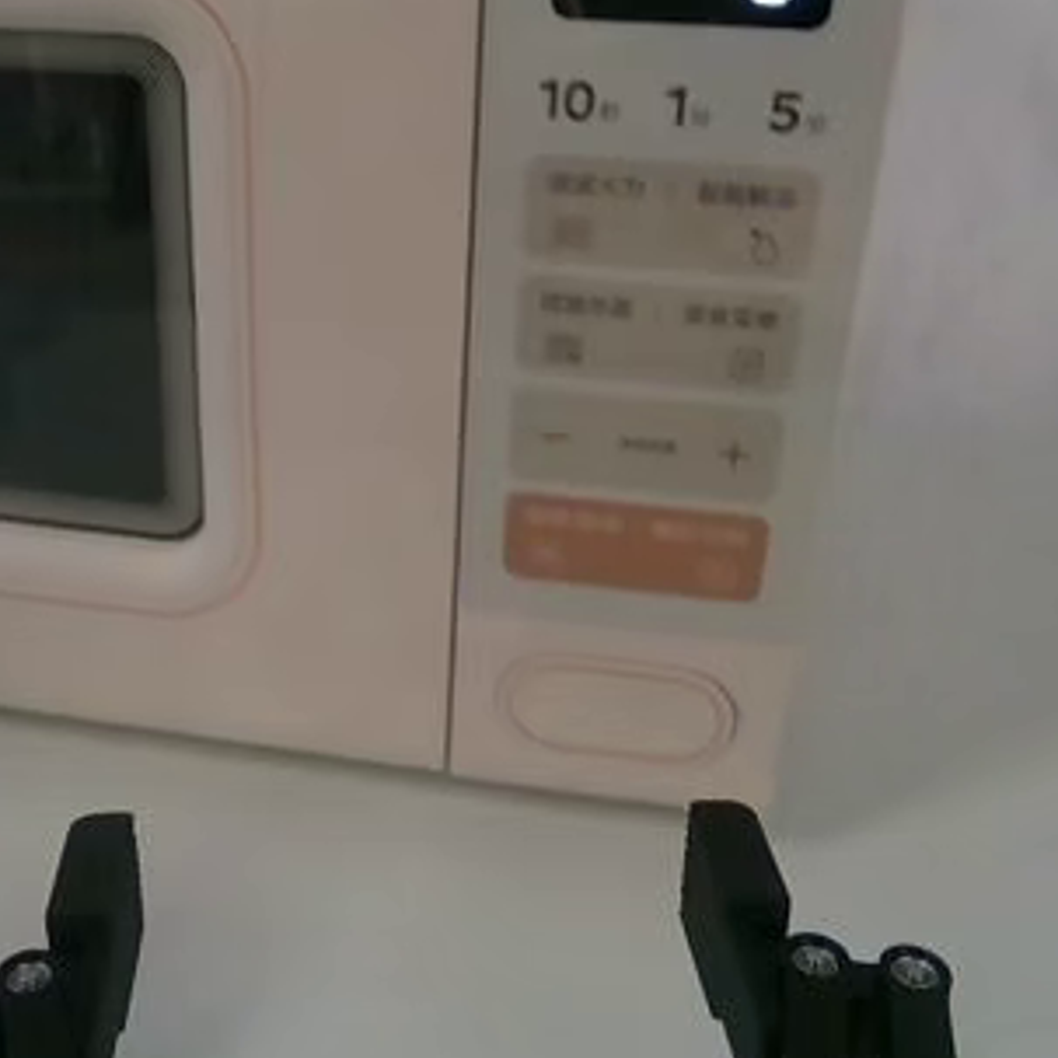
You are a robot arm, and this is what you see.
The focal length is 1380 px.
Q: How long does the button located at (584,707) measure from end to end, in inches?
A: 2.2 in.
